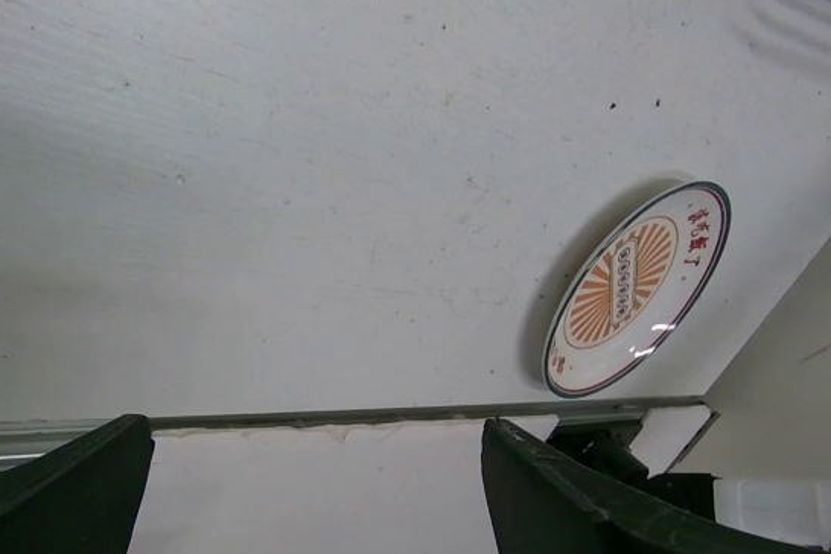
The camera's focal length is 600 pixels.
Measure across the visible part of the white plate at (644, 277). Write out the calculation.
True size ≈ 19.7 cm
Edges: (555, 391), (717, 185)
Size in pixels = √((717 − 555)² + (391 − 185)²) = 262 px
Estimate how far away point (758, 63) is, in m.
0.42
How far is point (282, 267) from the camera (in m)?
0.31
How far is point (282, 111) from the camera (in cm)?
26.1
